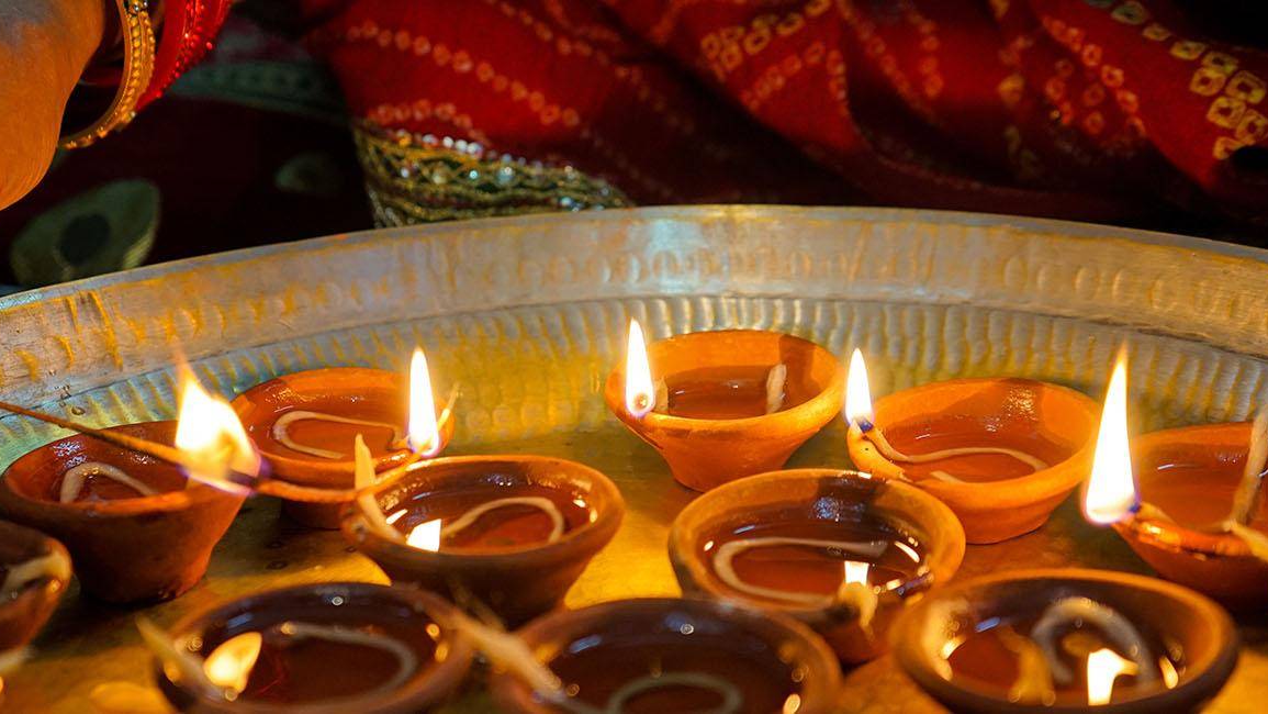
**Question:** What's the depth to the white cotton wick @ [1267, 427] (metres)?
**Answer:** 0.539 m

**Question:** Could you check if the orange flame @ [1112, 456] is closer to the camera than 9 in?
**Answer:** nope

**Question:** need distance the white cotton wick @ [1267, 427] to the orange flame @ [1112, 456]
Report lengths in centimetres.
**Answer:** 5.0 cm

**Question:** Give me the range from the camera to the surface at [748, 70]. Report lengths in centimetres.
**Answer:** 78.2 cm

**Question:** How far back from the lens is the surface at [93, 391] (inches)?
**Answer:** 23.5 in

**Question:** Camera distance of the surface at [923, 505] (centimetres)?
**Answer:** 51.6 cm

